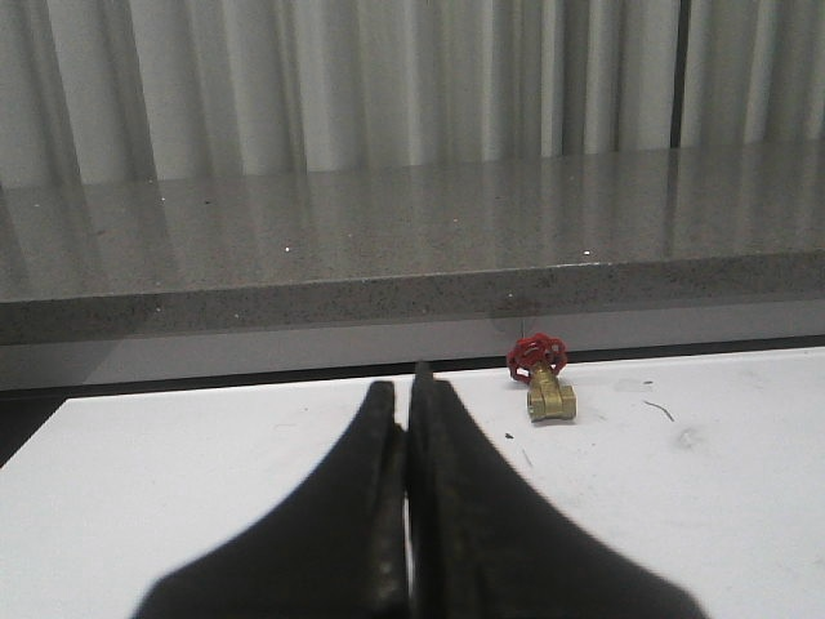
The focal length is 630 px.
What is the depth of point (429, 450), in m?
0.092
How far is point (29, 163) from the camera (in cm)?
116.8
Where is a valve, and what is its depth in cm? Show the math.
Location: (536, 357)
Edges: (532, 335), (548, 418)
Span in pixels = √((548 - 532)² + (418 - 335)²) = 85 px
Real span ≈ 7.1 cm
Depth = focal length · real span / span in pixels = 630 · 7.1 / 85 = 52.6 cm
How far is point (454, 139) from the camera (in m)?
1.221
